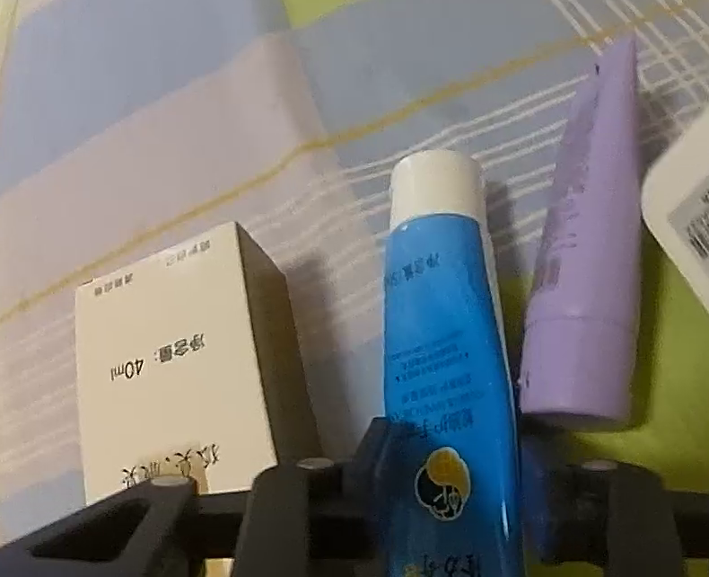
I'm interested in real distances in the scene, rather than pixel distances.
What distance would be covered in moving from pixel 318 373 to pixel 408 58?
123 mm

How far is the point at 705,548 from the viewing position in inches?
3.37

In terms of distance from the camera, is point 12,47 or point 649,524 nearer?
point 649,524

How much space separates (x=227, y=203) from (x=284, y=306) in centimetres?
5.6

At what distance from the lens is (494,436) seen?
15.3 centimetres

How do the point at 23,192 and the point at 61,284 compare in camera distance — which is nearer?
the point at 61,284

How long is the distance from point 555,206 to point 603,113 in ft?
0.095

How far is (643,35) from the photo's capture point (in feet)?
0.698

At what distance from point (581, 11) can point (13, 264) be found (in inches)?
10.07

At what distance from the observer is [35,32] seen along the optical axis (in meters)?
0.351

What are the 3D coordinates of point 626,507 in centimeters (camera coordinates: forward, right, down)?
(8.3, 3.7, 3.1)

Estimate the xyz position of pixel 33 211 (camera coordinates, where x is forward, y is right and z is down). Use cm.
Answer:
(27.6, -14.6, -3.3)

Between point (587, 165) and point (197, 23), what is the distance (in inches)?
8.25

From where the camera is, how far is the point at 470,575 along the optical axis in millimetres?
147

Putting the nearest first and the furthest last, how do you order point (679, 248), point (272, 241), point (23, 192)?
point (679, 248) < point (272, 241) < point (23, 192)

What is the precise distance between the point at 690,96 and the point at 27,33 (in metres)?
0.364

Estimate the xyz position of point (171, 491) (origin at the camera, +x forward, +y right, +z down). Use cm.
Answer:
(9.5, -2.8, 3.0)

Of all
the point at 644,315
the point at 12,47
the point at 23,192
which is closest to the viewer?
the point at 644,315

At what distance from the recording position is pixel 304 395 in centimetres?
19.2

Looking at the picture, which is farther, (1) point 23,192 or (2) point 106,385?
(1) point 23,192

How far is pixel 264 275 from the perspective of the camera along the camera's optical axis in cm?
19.2

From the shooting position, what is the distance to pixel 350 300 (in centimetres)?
20.4

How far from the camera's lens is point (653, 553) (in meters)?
0.071
